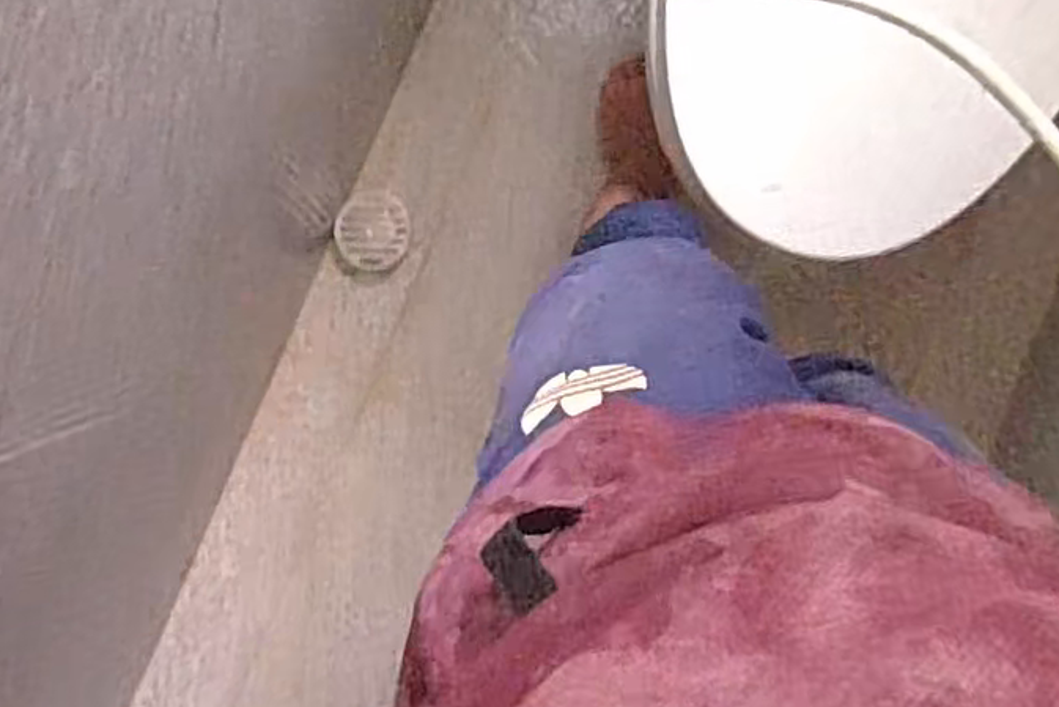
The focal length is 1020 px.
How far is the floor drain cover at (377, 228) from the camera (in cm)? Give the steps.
Edge pixels: (371, 189), (371, 277)
Actual size ~ 10.0 cm
Size in pixels = 277 - 189 = 88 px
Depth = focal length * actual size / size in pixels = 1020 * 10.0 / 88 = 115.9 cm
